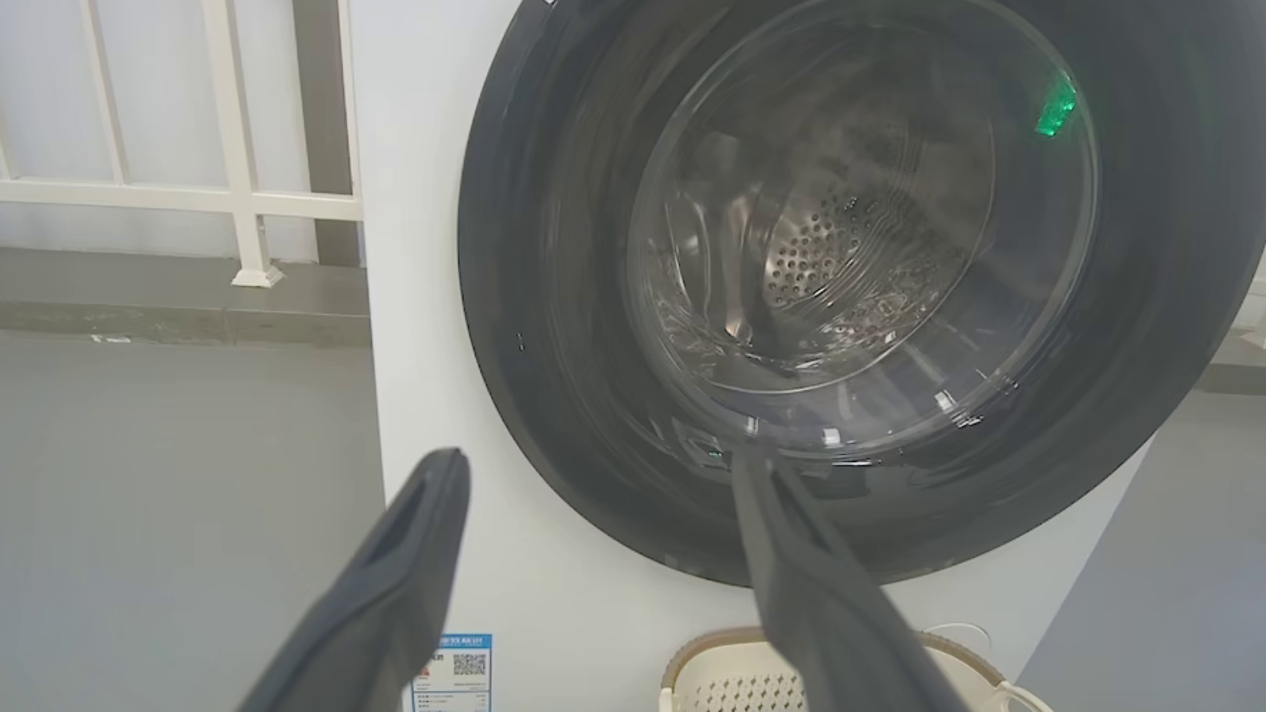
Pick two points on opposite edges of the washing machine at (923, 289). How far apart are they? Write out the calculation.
True size ~ 50.9 cm
Edge pixels: (369, 289), (1244, 289)
Size in pixels = 1244 - 369 = 875 px
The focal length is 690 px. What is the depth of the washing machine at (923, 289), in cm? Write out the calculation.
Distance = focal length * true size / size in pixels = 690 * 50.9 / 875 = 40.1 cm
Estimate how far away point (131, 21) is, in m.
0.90
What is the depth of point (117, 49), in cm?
90.8
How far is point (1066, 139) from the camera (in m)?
0.39
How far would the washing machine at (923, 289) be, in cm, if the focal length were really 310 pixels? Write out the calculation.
Distance = focal length * true size / size in pixels = 310 * 50.9 / 875 = 18.0 cm
